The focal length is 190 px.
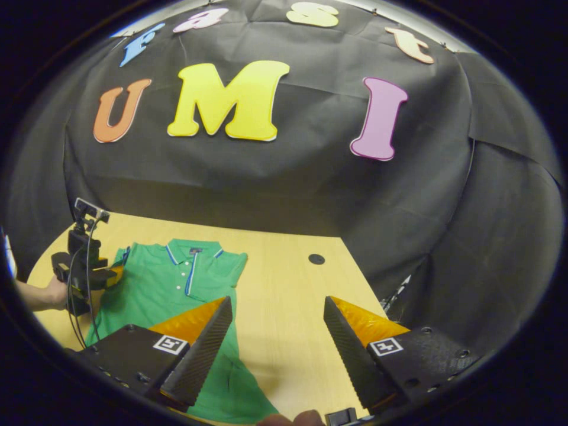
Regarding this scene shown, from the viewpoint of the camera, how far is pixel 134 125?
43.4cm

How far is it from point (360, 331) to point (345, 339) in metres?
0.011

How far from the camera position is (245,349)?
25.8 centimetres

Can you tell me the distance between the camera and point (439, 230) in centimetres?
55.1

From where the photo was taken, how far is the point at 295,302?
400 millimetres

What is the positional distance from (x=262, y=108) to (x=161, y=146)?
34.9 centimetres

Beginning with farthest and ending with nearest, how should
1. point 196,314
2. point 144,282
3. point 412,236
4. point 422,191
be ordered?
point 412,236 > point 422,191 > point 144,282 > point 196,314

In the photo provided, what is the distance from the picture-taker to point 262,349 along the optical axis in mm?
264

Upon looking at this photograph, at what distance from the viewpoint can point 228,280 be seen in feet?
1.390

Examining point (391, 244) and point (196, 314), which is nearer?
point (196, 314)

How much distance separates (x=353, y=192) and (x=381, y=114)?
30.4cm

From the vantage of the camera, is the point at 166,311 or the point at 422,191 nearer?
the point at 166,311

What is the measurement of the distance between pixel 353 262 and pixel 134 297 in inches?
25.11

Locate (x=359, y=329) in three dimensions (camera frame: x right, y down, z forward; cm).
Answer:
(4.5, 7.7, 8.4)

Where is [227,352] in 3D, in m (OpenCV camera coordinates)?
(-0.099, 0.281, 0.237)

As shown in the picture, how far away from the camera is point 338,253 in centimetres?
62.7

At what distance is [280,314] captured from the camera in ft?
1.173

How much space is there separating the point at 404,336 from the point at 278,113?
1.848ft

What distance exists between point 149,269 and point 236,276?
0.239 meters

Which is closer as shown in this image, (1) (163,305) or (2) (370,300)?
(1) (163,305)

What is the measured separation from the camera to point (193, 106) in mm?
440

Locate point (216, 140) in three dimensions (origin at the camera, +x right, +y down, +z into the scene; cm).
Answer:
(-19.5, -24.2, 49.5)

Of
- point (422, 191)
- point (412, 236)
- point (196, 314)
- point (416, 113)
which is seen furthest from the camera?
point (412, 236)
